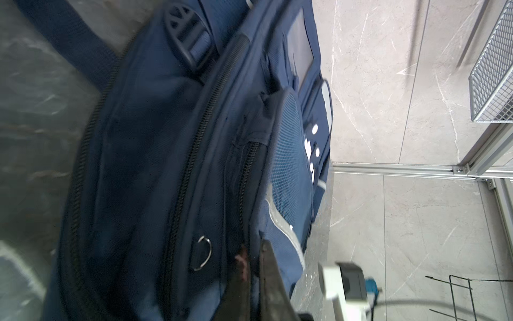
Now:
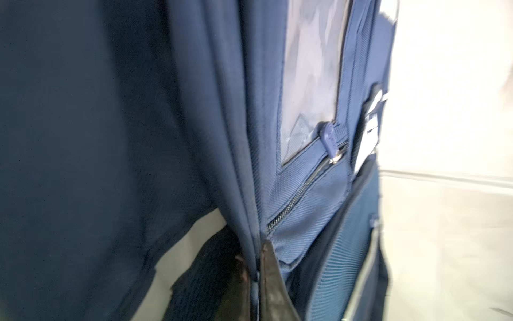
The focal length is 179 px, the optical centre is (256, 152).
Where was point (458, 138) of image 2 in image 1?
[386, 129]
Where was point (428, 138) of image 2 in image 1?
[365, 130]
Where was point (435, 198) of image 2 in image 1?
[379, 186]
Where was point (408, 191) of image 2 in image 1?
[357, 183]
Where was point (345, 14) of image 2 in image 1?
out of view
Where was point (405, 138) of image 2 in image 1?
[348, 131]
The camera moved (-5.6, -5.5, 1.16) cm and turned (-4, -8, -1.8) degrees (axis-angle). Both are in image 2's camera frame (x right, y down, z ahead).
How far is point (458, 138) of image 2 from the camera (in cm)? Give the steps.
Match in image 1: (386, 129)
Lens distortion: small
Without the rotation = (386, 129) rotated by (4, 8, 1.8) degrees = (432, 118)
Shift in x = 432 - 458 = -26 px
Pixels from centre = 432 - 256 = 176 px
Depth = (focal length * move right - pixels from centre * move ahead) / shift = (179 * (-5.6) - 176 * 1.16) / (-26) = (-1002.4 - 204.16) / (-26) = -1206.56 / (-26) = 46.4 cm
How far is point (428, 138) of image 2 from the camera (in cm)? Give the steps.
Match in image 1: (365, 130)
Lens distortion: small
Without the rotation = (365, 130) rotated by (4, 8, 1.8) degrees = (405, 118)
Shift in x = 405 - 428 = -23 px
Pixels from centre = 405 - 256 = 149 px
Depth = (focal length * move right - pixels from centre * move ahead) / shift = (179 * (-5.6) - 149 * 1.16) / (-23) = (-1002.4 - 172.84) / (-23) = -1175.24 / (-23) = 51.1 cm
